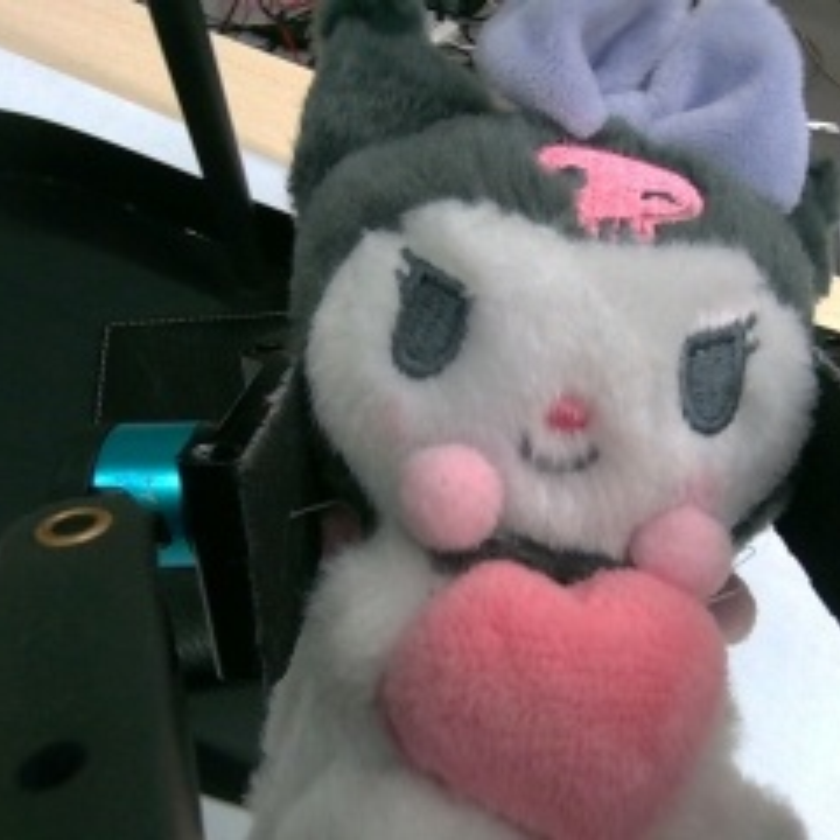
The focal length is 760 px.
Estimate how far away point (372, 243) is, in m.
0.084
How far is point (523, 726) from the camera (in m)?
0.062
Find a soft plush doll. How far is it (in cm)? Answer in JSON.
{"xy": [554, 288], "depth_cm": 7.8}
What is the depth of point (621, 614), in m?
0.068
